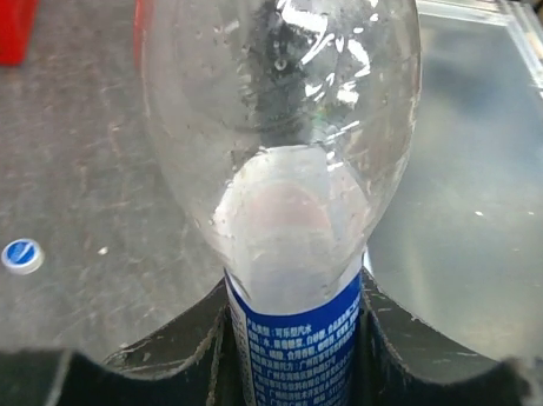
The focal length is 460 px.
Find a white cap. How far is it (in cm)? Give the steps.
Location: (21, 257)
Endpoints: (14, 240), (30, 272)
Size in pixels = √((30 − 14)² + (272 − 240)²) = 36 px
True size ≈ 3.3 cm
Depth = focal length × true size ÷ size in pixels = 460 × 3.3 ÷ 36 = 42.2 cm
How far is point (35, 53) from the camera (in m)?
0.564
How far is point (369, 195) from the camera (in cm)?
9.3
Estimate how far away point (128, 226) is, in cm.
47.5
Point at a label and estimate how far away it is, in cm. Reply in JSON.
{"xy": [296, 357], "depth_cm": 9.4}
